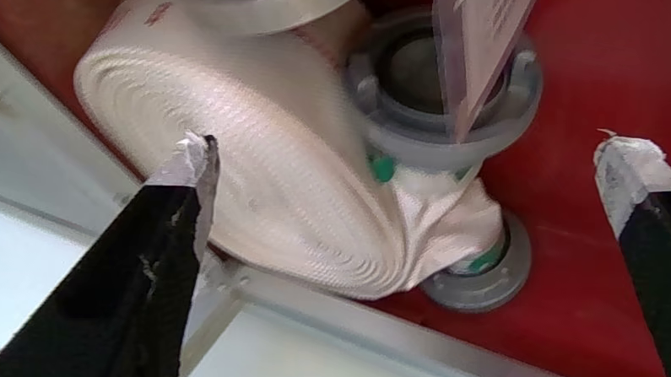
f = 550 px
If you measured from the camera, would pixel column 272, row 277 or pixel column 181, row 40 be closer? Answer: pixel column 181, row 40
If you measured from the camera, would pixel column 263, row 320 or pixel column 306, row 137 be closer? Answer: pixel column 306, row 137
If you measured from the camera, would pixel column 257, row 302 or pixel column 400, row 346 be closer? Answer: pixel column 400, row 346
